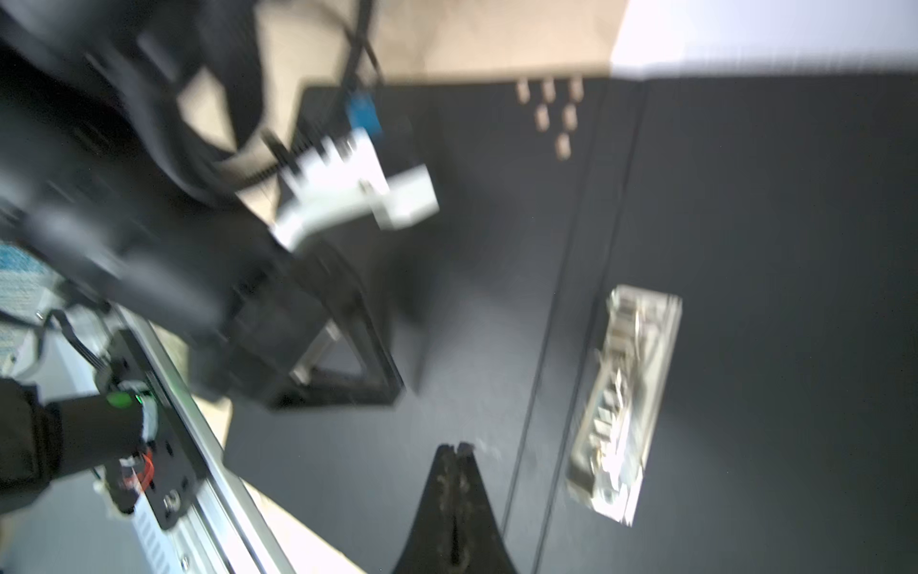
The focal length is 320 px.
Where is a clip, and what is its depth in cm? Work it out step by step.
Position in the image: (623, 406)
Edges: (595, 512), (647, 290)
Size in pixels = √((647 − 595)² + (512 − 290)²) = 228 px
Physical size ≈ 10.7 cm
Distance from the camera = focal length × physical size / size in pixels = 320 × 10.7 / 228 = 15.0 cm
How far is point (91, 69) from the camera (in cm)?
9.1
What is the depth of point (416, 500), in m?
0.201
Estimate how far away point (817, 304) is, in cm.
13.3
